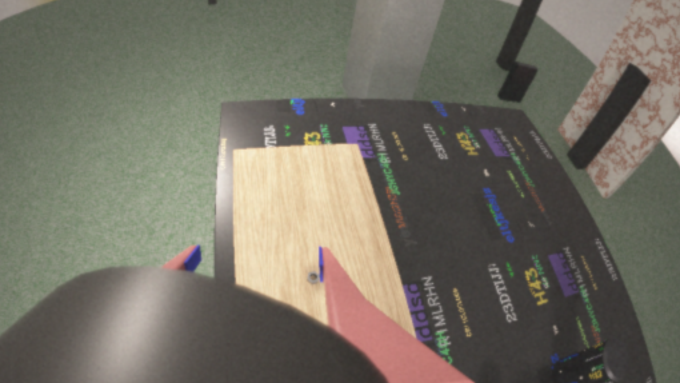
Point 78,267 has a depth from the camera of 37.1 inches.
Checking the can at 591,367 against point 494,220, the one with less depth is the can at 591,367.
Along the camera's viewing axis, the nut at 312,274 is 17.7 inches out.
Point 120,62 has a depth from the camera of 70.6 inches.
From the viewpoint of this photo, point 476,159 is 26.5 inches away.
